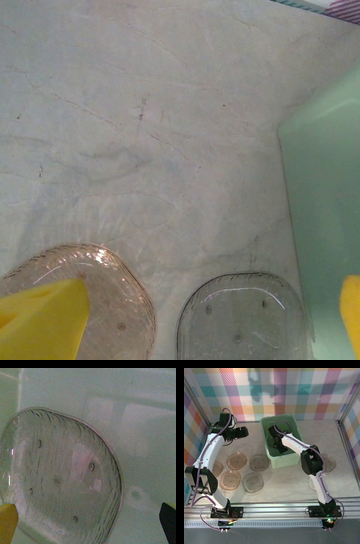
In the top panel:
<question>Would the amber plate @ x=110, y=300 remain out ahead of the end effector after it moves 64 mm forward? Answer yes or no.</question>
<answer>yes</answer>
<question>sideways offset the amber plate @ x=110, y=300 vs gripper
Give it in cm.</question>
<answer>left 9.8 cm</answer>
